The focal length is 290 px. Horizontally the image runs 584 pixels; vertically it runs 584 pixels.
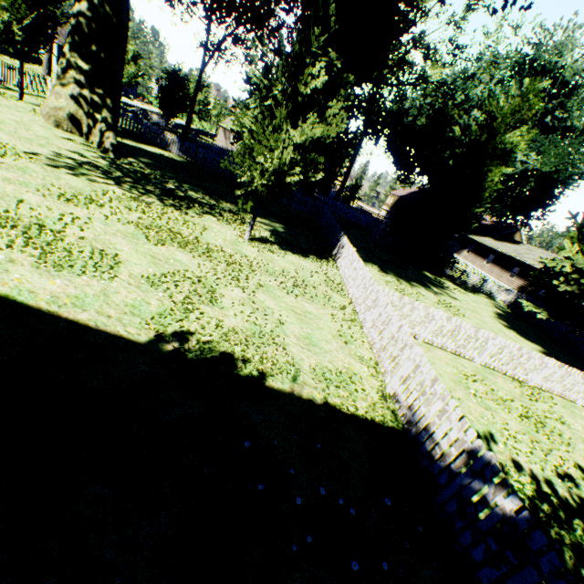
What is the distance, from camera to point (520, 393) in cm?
1005

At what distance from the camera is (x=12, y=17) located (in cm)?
1411

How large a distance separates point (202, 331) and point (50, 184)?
24.1 feet

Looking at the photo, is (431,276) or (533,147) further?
(533,147)

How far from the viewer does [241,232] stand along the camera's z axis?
12641mm

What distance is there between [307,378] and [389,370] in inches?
87.9

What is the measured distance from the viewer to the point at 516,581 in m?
3.22

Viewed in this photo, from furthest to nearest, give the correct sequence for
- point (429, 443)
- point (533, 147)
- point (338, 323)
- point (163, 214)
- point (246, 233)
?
1. point (533, 147)
2. point (246, 233)
3. point (163, 214)
4. point (338, 323)
5. point (429, 443)

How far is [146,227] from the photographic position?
28.9 feet

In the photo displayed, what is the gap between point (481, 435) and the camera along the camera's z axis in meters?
6.82

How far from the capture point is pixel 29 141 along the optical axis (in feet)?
36.9

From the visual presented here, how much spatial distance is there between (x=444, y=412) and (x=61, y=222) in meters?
9.35

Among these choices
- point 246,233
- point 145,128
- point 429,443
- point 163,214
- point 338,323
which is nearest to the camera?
point 429,443

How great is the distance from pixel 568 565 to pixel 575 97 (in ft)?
158

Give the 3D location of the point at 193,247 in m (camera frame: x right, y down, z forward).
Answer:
(-3.01, -1.36, 8.97)

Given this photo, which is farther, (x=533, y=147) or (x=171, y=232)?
(x=533, y=147)

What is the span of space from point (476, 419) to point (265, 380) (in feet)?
18.9

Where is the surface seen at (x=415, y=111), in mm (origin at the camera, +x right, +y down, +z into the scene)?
(16792, -24475, 39656)

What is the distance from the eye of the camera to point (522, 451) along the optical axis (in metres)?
6.98

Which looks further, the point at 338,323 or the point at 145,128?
the point at 145,128

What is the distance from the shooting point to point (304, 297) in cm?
941

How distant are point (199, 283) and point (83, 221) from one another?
356 cm

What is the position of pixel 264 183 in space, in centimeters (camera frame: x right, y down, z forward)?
(-102, -395, 1067)
